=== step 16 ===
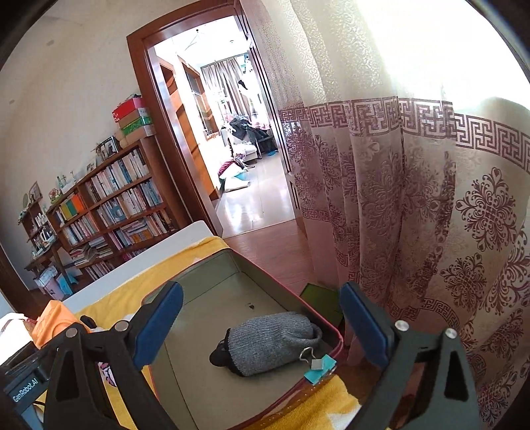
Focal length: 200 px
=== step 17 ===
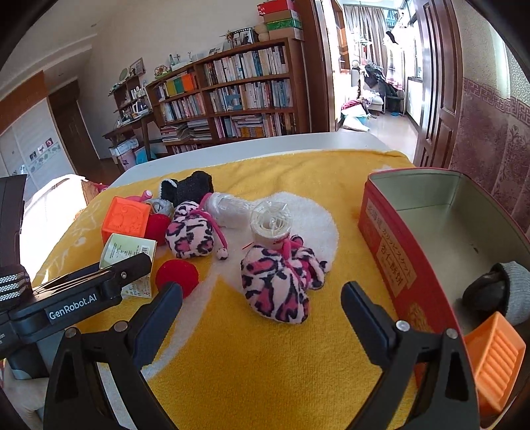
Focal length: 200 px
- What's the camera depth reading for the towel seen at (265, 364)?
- approx. 12.0 centimetres
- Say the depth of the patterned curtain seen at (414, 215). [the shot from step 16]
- approx. 24.6 centimetres
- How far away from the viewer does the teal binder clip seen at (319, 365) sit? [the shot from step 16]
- approx. 12.2 centimetres
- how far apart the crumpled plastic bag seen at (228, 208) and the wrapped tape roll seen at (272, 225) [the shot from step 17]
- approx. 5.9 centimetres
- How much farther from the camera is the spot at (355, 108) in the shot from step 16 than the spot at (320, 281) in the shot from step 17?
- 5.6 centimetres
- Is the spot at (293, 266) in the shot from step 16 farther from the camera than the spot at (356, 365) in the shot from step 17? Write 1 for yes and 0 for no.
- 1
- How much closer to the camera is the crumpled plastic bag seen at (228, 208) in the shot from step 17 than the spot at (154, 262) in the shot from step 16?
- 28.7 centimetres
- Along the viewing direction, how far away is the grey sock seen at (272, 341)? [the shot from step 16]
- approx. 17.1 centimetres
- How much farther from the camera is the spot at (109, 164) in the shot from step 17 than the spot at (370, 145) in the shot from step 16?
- 309.4 centimetres
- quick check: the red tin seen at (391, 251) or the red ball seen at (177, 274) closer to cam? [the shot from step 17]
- the red tin
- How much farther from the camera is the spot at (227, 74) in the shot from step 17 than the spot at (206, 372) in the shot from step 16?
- 104.4 centimetres
